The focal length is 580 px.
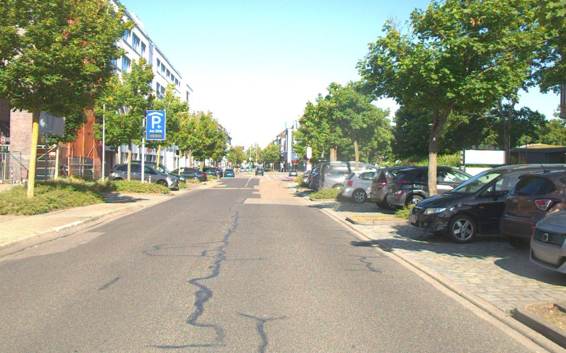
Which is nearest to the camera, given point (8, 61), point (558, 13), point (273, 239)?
point (558, 13)

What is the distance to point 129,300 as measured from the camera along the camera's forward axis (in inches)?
260

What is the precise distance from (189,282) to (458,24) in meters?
11.0

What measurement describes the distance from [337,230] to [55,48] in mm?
8915

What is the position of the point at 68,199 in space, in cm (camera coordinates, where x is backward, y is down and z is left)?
(-1934, 73, 715)

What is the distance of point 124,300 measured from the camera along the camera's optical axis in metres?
6.62

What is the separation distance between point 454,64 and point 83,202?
1307cm

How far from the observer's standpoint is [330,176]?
30736 mm

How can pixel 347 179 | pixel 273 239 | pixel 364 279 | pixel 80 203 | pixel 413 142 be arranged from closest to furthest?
pixel 364 279
pixel 273 239
pixel 80 203
pixel 347 179
pixel 413 142

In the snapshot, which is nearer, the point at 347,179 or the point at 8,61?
the point at 8,61

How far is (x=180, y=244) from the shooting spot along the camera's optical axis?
11.2 metres

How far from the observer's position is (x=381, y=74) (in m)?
17.3

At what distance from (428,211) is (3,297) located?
28.9 ft

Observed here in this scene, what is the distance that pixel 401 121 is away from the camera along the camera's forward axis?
2918 inches

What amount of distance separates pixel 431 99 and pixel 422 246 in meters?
5.89

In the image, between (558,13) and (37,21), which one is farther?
(37,21)

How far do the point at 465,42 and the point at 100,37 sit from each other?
1055cm

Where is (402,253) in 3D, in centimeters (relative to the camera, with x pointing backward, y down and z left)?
(-1082, 135, -220)

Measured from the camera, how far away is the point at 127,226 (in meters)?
15.1

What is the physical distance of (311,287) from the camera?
24.3 feet

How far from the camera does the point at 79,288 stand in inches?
284

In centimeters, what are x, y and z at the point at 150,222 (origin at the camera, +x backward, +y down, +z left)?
(-1594, 121, 363)

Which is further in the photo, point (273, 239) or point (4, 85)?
point (4, 85)
